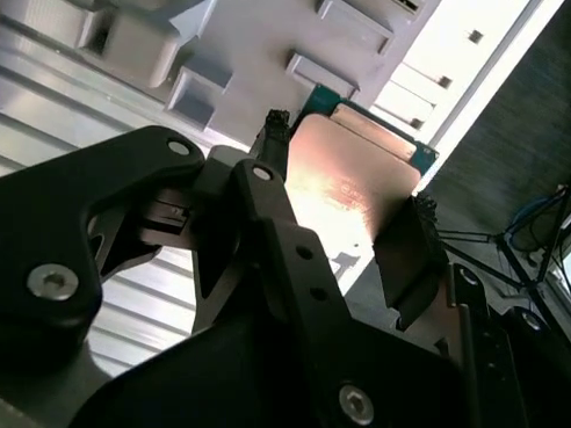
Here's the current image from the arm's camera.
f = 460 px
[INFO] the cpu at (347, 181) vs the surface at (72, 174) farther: cpu at (347, 181)
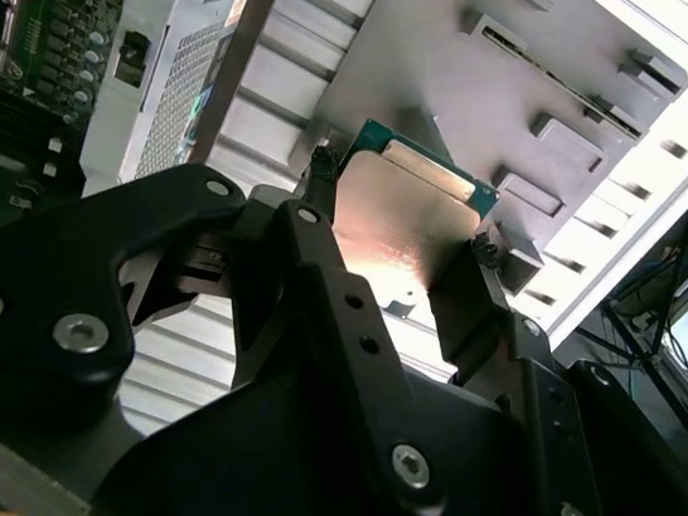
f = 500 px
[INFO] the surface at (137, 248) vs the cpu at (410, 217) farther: cpu at (410, 217)
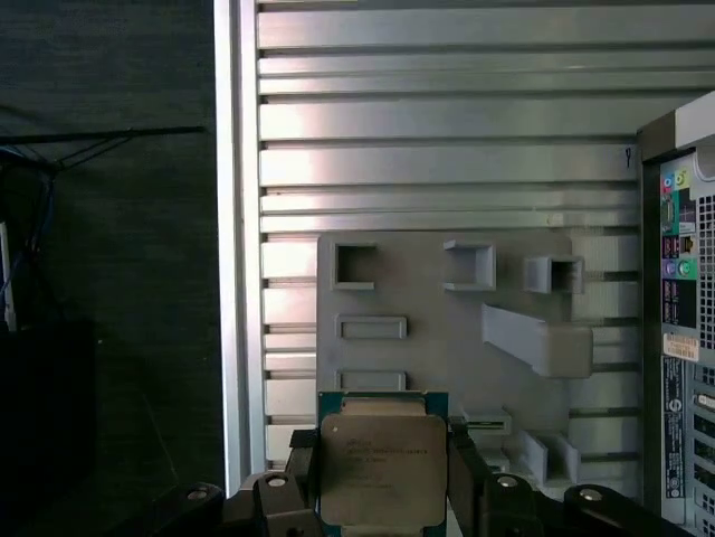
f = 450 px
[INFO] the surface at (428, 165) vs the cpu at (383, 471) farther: surface at (428, 165)
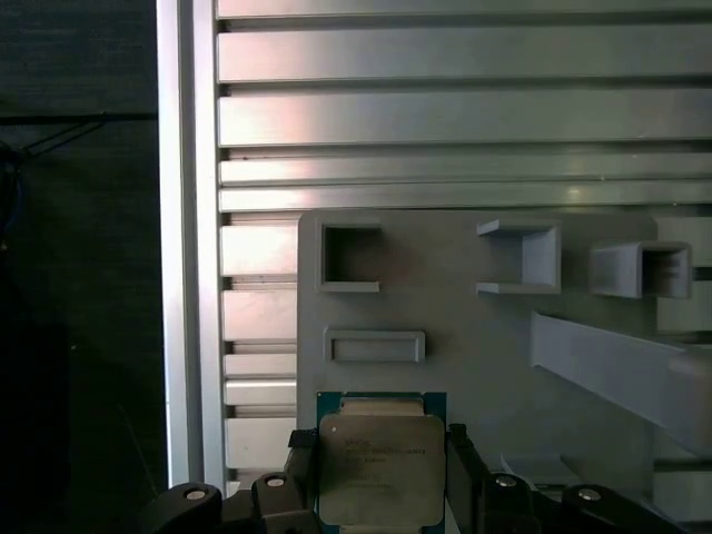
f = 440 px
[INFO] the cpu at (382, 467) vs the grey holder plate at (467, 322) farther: grey holder plate
